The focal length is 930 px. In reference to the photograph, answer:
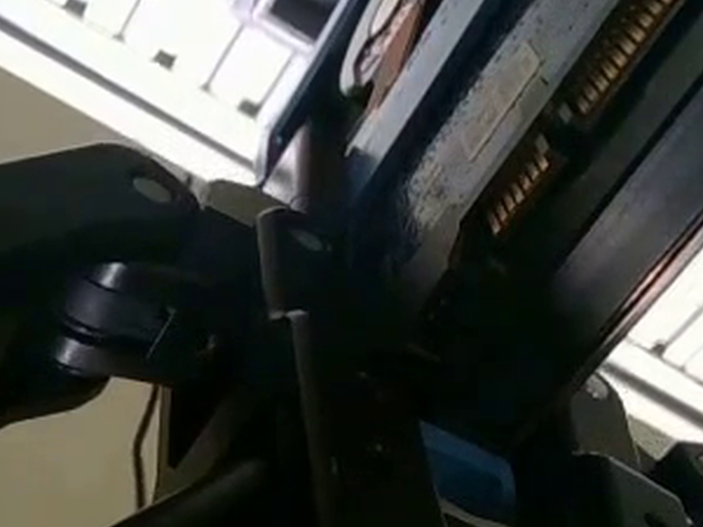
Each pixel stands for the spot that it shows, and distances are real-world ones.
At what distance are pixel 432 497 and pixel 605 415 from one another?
44 millimetres

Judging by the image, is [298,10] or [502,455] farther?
[298,10]

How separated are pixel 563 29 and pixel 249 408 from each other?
0.06m

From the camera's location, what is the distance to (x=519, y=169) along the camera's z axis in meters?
0.11

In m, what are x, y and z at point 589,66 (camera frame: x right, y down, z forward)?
(0.027, -0.022, 0.103)

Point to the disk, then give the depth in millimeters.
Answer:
[554, 59], 107 millimeters

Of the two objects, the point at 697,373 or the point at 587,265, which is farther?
the point at 697,373

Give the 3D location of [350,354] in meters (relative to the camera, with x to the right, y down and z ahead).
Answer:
(0.000, 0.009, 0.093)

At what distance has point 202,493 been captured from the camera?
7.9 cm

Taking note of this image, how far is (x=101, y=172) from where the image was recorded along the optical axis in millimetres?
103

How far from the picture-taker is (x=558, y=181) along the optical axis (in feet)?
0.35

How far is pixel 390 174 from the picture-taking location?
136 millimetres

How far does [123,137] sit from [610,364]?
26.4cm

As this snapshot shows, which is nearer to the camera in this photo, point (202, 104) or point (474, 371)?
point (474, 371)

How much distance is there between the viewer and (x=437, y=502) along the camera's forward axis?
0.262 ft

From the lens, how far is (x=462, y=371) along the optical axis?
112 millimetres

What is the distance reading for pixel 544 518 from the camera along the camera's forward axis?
103 mm

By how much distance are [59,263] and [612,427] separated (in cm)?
6.9
